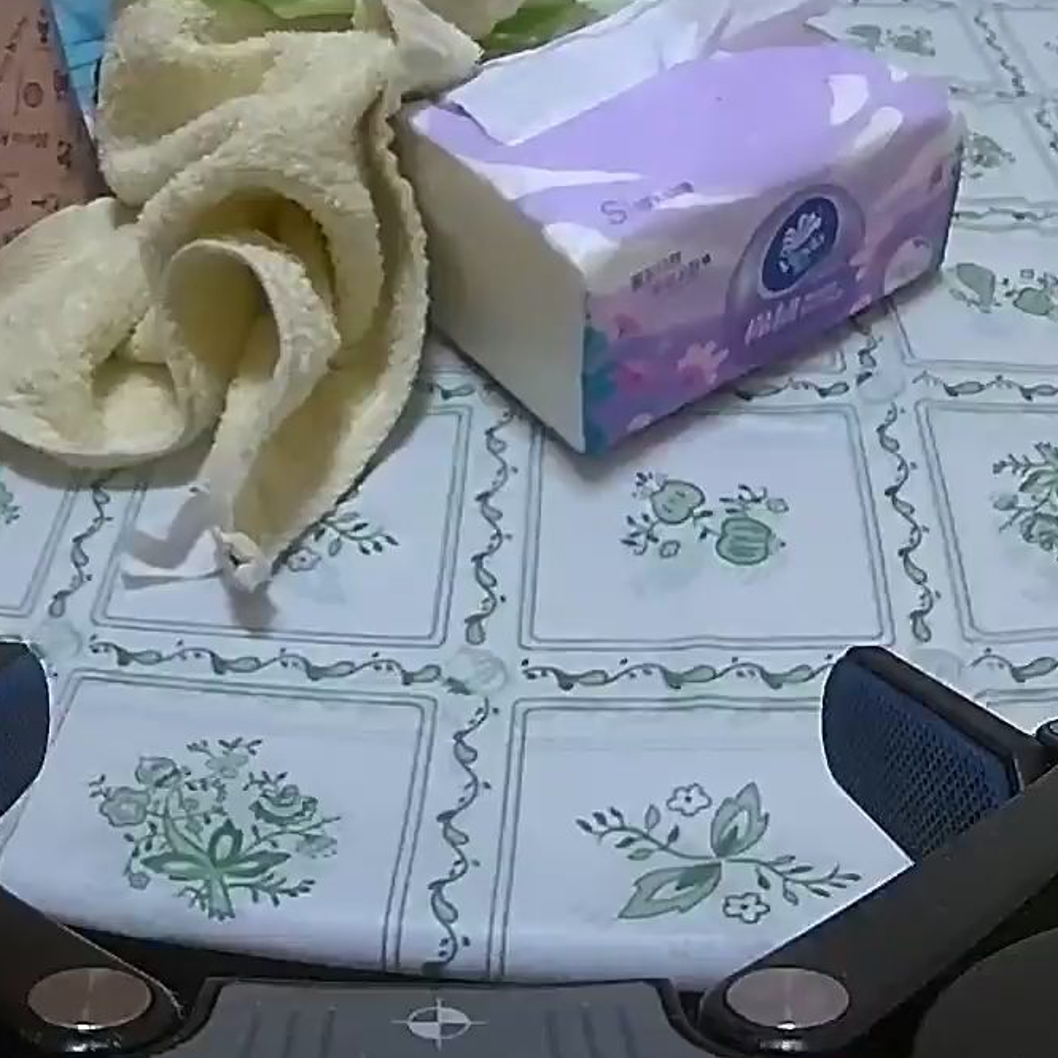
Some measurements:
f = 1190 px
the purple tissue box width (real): 3.1 inches.
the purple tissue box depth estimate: 10.1 inches.
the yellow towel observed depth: 11.3 inches.
